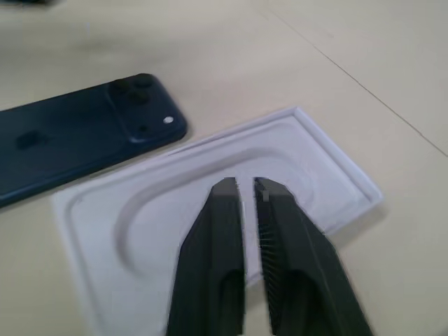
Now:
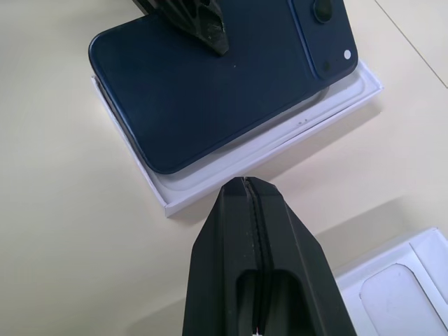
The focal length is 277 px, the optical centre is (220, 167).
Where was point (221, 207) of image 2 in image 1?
on the gripper
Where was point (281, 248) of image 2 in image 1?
on the gripper
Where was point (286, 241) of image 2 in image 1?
on the gripper
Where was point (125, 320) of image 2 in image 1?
out of view
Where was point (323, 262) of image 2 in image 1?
on the gripper
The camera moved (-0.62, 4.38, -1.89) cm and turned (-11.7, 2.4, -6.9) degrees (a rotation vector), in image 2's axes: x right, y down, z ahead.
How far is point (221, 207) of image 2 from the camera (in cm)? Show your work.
Same point in image 1: it moves with the camera, so can't triangulate
Depth by eye ~ 7.5 cm
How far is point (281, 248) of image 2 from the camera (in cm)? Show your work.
Same point in image 1: it moves with the camera, so can't triangulate
Depth by eye ~ 6.2 cm
